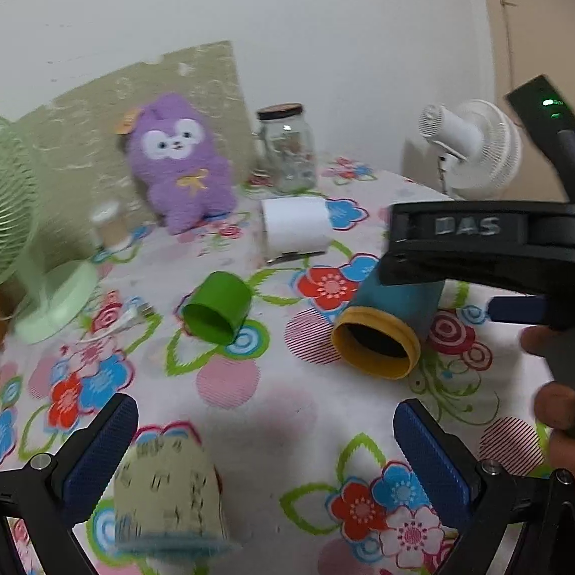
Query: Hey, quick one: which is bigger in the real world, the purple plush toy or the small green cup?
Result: the purple plush toy
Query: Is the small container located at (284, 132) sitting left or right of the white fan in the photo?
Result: left
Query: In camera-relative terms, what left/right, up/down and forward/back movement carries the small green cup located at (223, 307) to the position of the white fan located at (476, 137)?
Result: 55.7 cm to the right, 41.7 cm up, 28.6 cm forward
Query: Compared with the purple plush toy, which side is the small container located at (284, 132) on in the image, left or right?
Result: right
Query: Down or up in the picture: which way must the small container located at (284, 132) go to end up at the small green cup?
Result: down
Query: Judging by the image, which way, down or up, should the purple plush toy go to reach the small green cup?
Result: down
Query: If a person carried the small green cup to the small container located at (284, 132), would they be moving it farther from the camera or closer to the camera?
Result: farther
